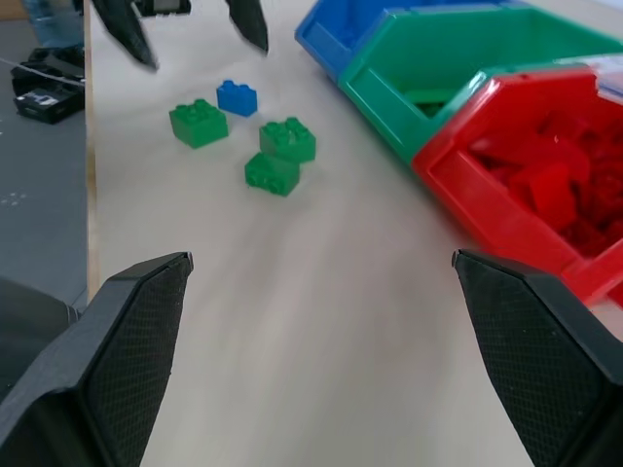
Query: Tell me how far into the scene the spot at pixel (269,148) sits, measured from the camera. Roughly is fine. Don't use digits.
Result: twenty-eight centimetres
Query: In three-dimensional space, how far apart are the spot at pixel (231,442) and the spot at pixel (269,148)? Roughly is fine. Don't use digits.
Result: nineteen centimetres
Query: The spot at pixel (493,378) is how far from the camera? Roughly is fine. Don't use digits.
Result: eight centimetres
Query: Estimate the camera's range to the spot at pixel (104,199). Roughly is fine. Don't use digits.
Result: twenty-four centimetres
Query: what's the gap in depth from the spot at pixel (277,237) to the spot at pixel (384,167)
Roughly is fine. Don't use digits.
Result: five centimetres
Query: Work out how far the spot at pixel (104,199) is from the spot at pixel (493,378). Roughly is fine. Don't use digits.
Result: twenty-three centimetres
Query: If I'm looking through this camera, how far away is the spot at pixel (231,442)? Roughly is fine. Don't use digits.
Result: fourteen centimetres
